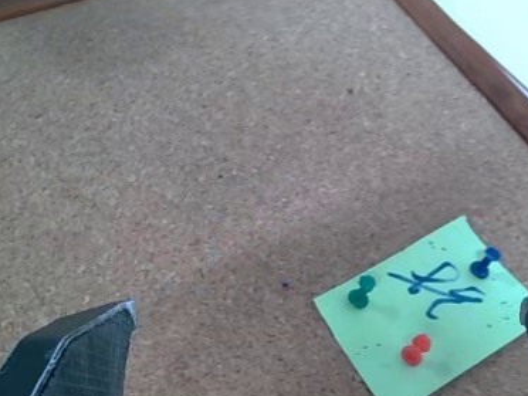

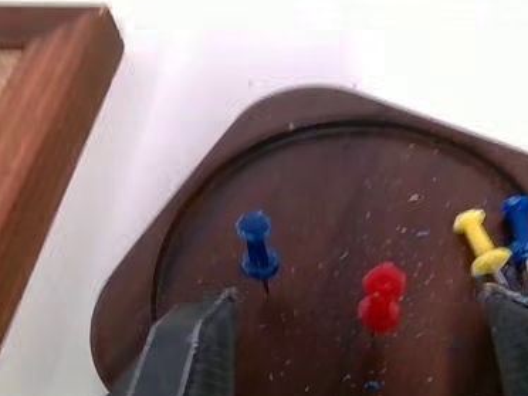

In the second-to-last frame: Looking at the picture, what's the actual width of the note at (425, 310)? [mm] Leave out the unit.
51
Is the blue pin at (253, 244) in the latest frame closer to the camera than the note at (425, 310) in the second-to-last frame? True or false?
true
